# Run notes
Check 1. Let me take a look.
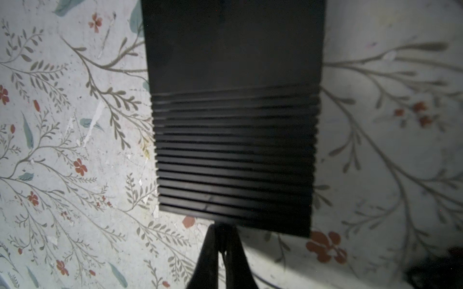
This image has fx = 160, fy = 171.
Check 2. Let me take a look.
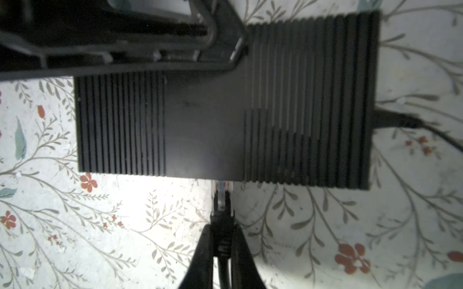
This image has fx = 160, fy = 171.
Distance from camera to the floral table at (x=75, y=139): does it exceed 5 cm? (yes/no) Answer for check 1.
yes
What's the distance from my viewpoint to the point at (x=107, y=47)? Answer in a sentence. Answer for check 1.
By my estimate, the point at (x=107, y=47) is 10.4 cm from the camera.
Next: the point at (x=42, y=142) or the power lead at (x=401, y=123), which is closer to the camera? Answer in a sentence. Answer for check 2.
In the comparison between the point at (x=42, y=142) and the power lead at (x=401, y=123), the closer to the camera is the power lead at (x=401, y=123).
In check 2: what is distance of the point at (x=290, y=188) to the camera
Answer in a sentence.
By my estimate, the point at (x=290, y=188) is 9.7 cm from the camera.
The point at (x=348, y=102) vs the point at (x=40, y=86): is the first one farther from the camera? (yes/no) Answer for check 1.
no
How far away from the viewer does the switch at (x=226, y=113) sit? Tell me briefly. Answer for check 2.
The depth of the switch at (x=226, y=113) is 7.5 cm.
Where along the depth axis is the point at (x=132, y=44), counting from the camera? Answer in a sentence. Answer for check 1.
The distance between the lens and the point at (x=132, y=44) is 9.8 cm.
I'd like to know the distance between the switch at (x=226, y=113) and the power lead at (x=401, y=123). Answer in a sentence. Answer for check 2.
The estimated distance from the power lead at (x=401, y=123) to the switch at (x=226, y=113) is 9.2 cm.
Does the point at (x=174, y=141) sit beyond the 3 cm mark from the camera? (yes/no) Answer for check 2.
yes
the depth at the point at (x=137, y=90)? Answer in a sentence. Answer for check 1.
The estimated depth of the point at (x=137, y=90) from the camera is 10.3 cm.
